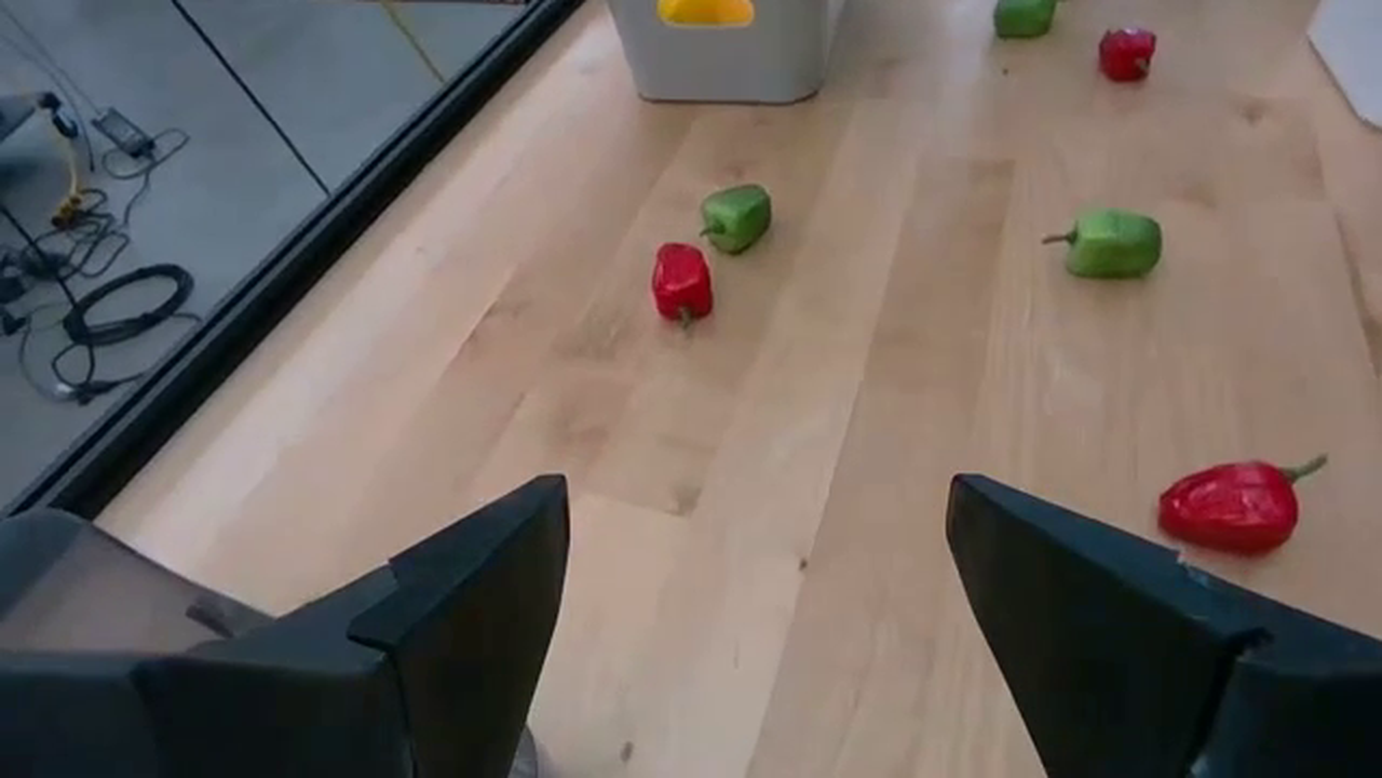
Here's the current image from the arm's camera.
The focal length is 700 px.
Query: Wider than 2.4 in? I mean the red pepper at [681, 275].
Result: No.
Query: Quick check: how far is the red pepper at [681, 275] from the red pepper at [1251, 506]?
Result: About 9.0 in apart.
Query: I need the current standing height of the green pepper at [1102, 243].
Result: Its top is 1.0 in up.
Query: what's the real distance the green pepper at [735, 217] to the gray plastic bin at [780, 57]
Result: I'd say 5.4 in.
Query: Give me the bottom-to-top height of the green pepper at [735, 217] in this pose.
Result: Its top is 0.9 in up.
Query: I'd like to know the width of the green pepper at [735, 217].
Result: Something like 1.4 in.
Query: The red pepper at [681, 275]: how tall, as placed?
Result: It stands 0.9 in high.
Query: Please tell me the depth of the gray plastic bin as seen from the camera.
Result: Around 16.4 in.
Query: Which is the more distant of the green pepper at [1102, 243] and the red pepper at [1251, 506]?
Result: The more distant is the green pepper.
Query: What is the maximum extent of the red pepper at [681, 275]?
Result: Looks like 1.4 in.
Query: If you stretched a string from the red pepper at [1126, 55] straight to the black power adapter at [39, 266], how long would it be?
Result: approx 104.8 in
